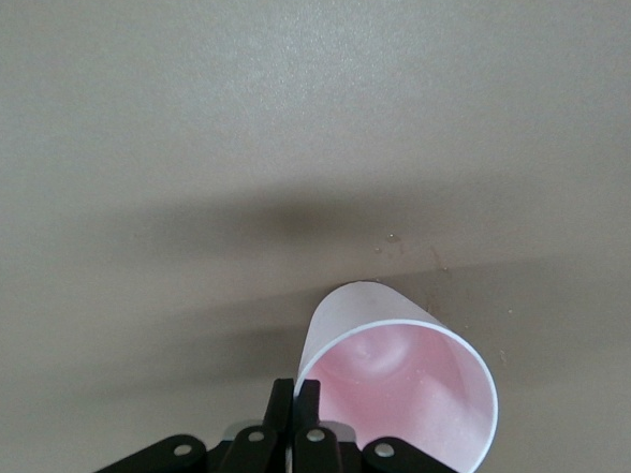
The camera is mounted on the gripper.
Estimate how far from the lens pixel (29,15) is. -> Estimated at 188 mm.
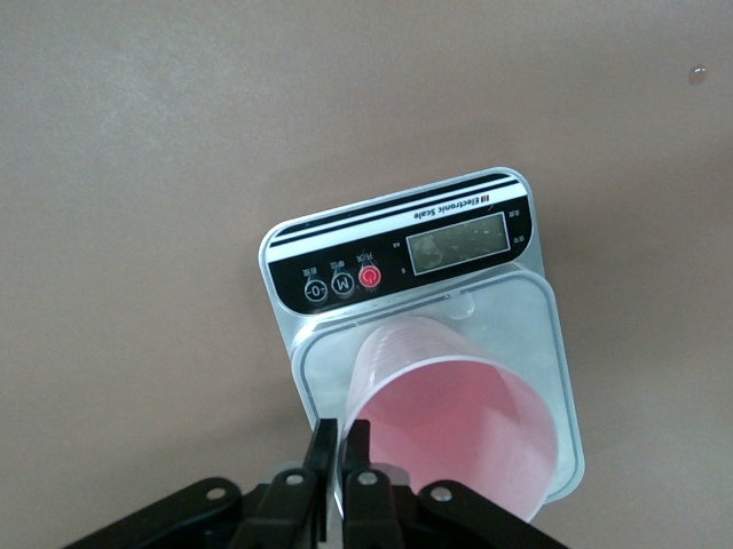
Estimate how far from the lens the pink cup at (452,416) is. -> Estimated at 223 mm.
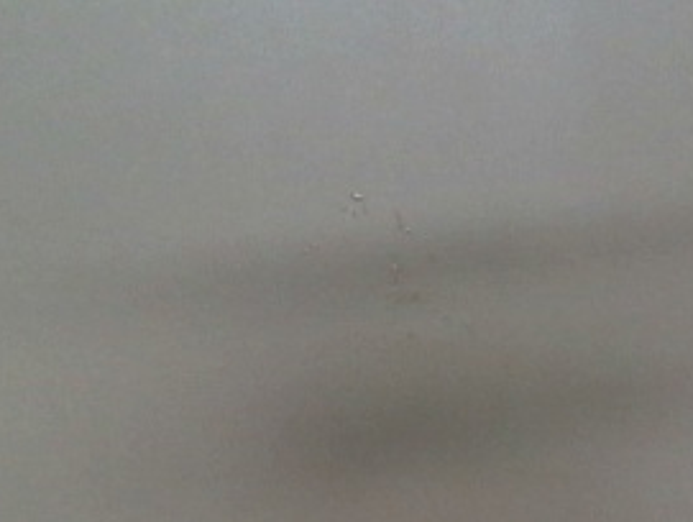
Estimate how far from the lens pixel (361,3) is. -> Estimated at 531 mm.
